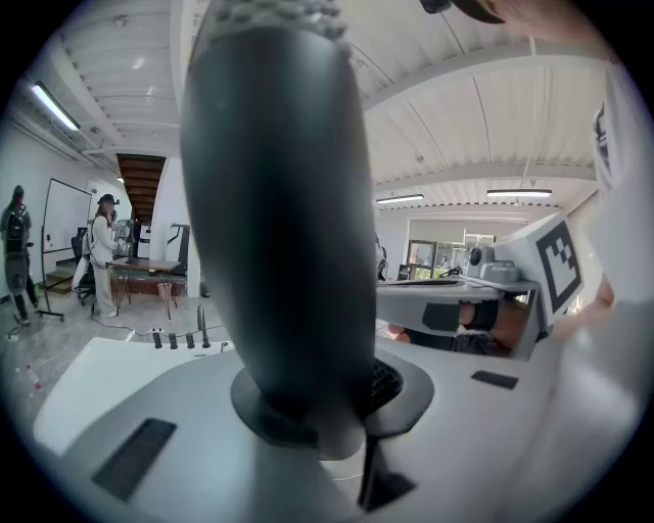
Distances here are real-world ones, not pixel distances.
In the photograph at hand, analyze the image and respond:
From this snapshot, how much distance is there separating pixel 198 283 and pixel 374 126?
387.3 cm

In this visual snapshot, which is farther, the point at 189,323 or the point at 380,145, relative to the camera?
the point at 380,145

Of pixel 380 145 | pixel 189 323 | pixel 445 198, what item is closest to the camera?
pixel 189 323

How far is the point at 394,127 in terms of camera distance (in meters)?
1.555

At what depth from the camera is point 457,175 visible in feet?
6.434

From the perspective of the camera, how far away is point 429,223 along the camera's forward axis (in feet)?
13.734

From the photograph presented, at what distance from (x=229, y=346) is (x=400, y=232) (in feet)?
16.923

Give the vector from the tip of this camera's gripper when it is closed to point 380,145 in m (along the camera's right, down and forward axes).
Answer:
(0.808, -1.763, 1.878)

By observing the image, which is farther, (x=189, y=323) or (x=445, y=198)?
(x=445, y=198)

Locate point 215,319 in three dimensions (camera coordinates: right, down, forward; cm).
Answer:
(-163.8, 91.1, 187.4)

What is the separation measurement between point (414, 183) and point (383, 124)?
4.908 ft

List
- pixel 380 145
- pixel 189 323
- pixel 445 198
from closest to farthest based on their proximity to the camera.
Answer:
pixel 189 323
pixel 380 145
pixel 445 198

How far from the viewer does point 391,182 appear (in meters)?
3.047

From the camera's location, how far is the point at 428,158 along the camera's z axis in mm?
1986

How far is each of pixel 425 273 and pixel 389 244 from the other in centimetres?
149.0

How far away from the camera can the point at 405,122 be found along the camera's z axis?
142.0cm

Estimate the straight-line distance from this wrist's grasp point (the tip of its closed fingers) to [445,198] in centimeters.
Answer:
461.5

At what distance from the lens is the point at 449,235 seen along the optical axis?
3759mm

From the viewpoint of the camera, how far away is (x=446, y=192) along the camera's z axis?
293.1cm

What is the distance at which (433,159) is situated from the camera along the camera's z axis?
6.464ft

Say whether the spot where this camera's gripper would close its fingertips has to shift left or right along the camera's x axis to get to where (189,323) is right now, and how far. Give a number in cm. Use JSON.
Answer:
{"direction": "left", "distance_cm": 185.0}

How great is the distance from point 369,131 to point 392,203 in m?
3.161

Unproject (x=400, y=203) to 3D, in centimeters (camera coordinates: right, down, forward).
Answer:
(225.7, -165.8, 438.8)

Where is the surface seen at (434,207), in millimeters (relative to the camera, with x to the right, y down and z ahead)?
(3146, -1444, 3870)

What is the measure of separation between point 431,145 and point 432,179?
2.599 ft
